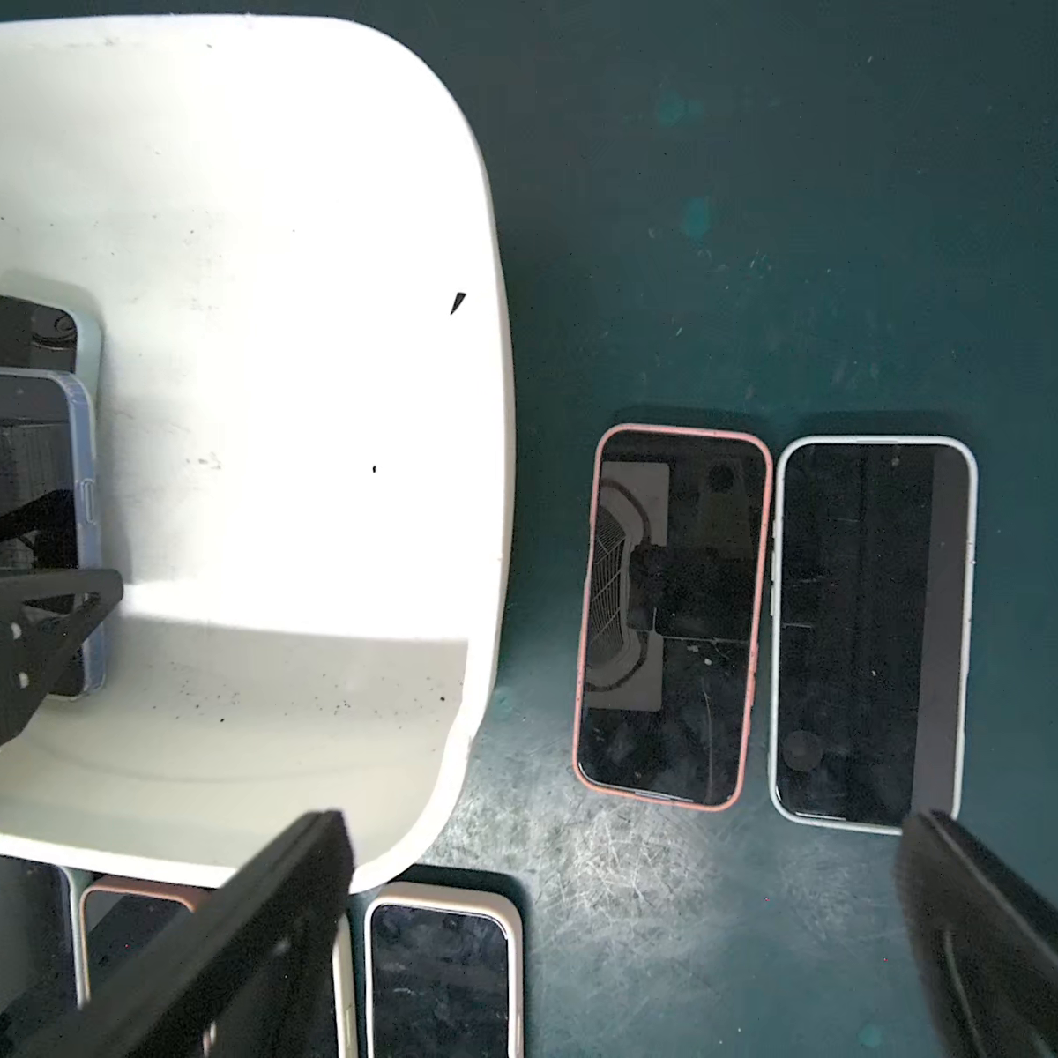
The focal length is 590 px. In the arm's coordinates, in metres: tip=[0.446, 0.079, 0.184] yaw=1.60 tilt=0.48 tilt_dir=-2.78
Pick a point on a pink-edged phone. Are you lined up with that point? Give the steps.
Pink-edged phone: pixel (668, 614)
Spot straight below the gripper: (674, 639)
Gap right in the image ~ -0.003 m
Gap up in the image ~ 0.010 m
Image right, in the arm's axes = (cos(yaw), sin(yaw)) = (cos(1.60), sin(1.60)) = (-0.029, 1.000)
Image up, in the arm's axes = (-sin(yaw), cos(yaw)) = (-1.000, -0.029)
Move = gap right * image right + gap up * image up = -0.003 * (-0.029, 1.000) + 0.010 * (-1.000, -0.029) = (-0.010, -0.003) m
Target = tip + move = (0.446, 0.079) + (-0.010, -0.003) = (0.436, 0.076) m
Distance to move = sqrt((-0.010)**2 + (-0.003)**2) = 0.010 m
Lined up (within 0.02 m)? 0.010 < 0.02, so yes
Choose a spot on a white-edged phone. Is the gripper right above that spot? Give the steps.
White-edged phone: pixel (871, 632)
Spot straight below the gripper: (674, 639)
Gap right in the image ~ 0.081 m
Gap up in the image ~ 0.006 m
Image right, in the arm's axes = (cos(yaw), sin(yaw)) = (cos(1.60), sin(1.60)) = (-0.029, 1.000)
Image up, in the arm's axes = (-sin(yaw), cos(yaw)) = (-1.000, -0.029)
Move = gap right * image right + gap up * image up = 0.081 * (-0.029, 1.000) + 0.006 * (-1.000, -0.029) = (-0.008, 0.081) m
Target = tip + move = (0.446, 0.079) + (-0.008, 0.081) = (0.438, 0.160) m
Distance to move = sqrt((-0.008)**2 + 0.081**2) = 0.081 m
Lined up (within 0.02 m)? 0.081 >= 0.02, so no
